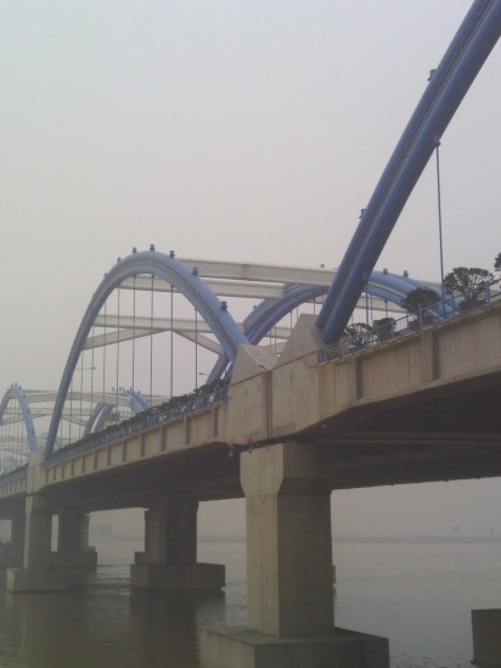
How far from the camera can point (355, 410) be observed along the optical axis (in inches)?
914

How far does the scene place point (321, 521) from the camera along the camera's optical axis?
1016 inches

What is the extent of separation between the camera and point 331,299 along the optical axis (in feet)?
89.1

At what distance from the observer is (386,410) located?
24723 mm

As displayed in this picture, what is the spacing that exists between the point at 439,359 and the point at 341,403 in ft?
14.1

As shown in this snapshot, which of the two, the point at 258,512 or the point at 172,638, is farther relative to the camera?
the point at 172,638

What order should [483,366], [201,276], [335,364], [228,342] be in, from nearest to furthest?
1. [483,366]
2. [335,364]
3. [228,342]
4. [201,276]

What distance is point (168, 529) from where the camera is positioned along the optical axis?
71.6 m

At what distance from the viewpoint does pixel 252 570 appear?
2654 cm

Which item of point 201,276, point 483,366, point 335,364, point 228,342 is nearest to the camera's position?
point 483,366

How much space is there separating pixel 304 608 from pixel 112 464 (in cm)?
2549

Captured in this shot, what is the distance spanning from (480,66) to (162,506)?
176ft

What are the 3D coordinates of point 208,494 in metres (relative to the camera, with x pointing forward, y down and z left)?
(74.02, 13.64, 3.56)

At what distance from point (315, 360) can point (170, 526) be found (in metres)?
49.3

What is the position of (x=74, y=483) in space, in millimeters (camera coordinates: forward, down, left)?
(64705, 11162, 13110)

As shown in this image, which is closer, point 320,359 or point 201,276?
point 320,359

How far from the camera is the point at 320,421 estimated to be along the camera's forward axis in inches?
963

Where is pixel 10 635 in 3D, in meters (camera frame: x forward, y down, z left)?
(41.48, 14.57, 11.60)

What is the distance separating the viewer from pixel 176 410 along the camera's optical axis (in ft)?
125

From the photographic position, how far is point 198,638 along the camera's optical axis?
132 ft

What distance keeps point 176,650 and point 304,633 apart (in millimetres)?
13218

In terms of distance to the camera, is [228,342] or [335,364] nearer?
[335,364]

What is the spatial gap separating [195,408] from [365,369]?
14005mm
